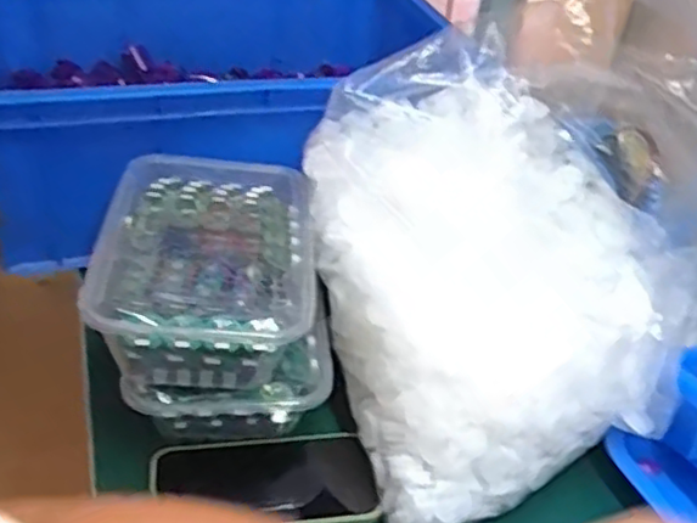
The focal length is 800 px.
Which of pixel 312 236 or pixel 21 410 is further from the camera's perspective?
pixel 21 410

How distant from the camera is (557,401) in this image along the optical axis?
509mm

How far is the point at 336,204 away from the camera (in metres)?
0.569

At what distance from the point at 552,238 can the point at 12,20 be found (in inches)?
23.88

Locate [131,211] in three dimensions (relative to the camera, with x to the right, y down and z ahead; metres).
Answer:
(-0.155, -0.036, 0.577)

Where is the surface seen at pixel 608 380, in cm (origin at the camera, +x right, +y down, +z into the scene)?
(17.1, 7.8, 51.9)

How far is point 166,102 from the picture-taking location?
25.45 inches

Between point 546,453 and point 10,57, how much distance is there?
71.6 centimetres

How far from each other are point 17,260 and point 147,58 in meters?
0.346

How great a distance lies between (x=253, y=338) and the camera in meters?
0.488

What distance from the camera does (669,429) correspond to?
1.759 ft

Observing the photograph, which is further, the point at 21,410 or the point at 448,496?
the point at 21,410

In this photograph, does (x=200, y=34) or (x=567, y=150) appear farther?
(x=200, y=34)

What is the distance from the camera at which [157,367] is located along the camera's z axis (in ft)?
1.664

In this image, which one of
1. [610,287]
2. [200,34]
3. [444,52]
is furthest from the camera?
[200,34]

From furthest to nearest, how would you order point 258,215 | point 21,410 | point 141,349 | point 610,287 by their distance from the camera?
point 21,410
point 258,215
point 610,287
point 141,349

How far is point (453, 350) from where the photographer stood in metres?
0.504

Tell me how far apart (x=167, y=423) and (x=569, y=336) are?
10.88 inches

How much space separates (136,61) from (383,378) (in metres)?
0.577

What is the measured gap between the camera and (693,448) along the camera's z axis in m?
0.535

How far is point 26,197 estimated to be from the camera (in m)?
0.661

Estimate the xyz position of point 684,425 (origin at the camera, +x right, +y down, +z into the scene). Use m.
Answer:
(0.226, 0.110, 0.531)

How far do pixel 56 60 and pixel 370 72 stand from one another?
0.432 metres
